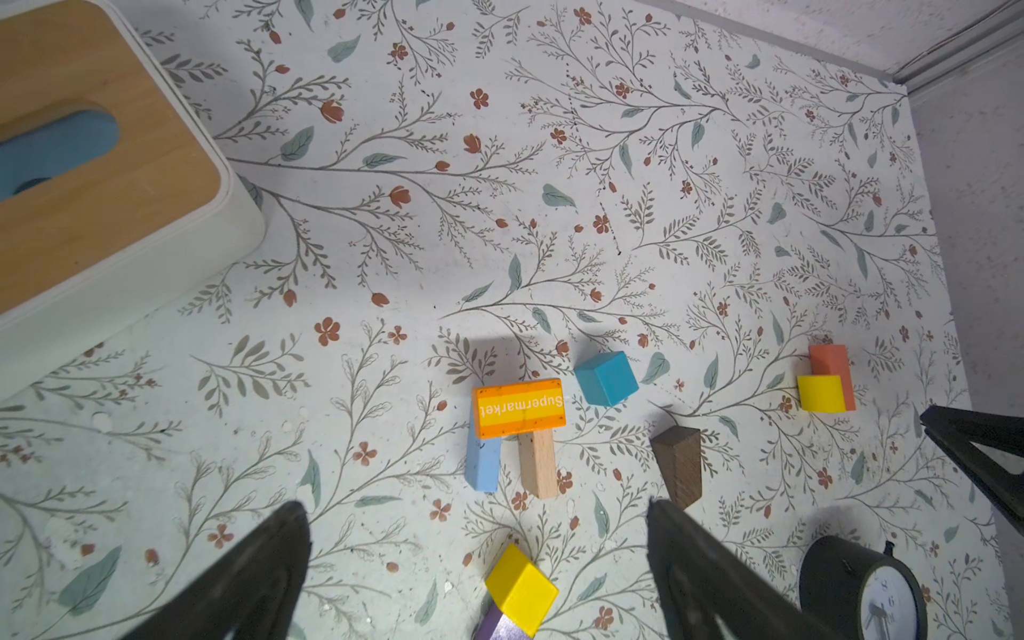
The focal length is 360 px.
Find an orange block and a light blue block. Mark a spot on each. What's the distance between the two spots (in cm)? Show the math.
Orange block: at (830, 361), depth ≈ 34.7 cm
Light blue block: at (606, 376), depth ≈ 26.0 cm
Difference across the image ≈ 24.8 cm
Depth difference = 34.7 - 26.0 = 8.7 cm
Distance = √(difference across the image² + depth difference²) = √(24.8² + 8.7²) = 26.3 cm
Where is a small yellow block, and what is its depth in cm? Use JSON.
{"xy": [524, 594], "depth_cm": 22.2}
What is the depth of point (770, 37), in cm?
43.0
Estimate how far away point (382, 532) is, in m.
0.233
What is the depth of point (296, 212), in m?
0.246
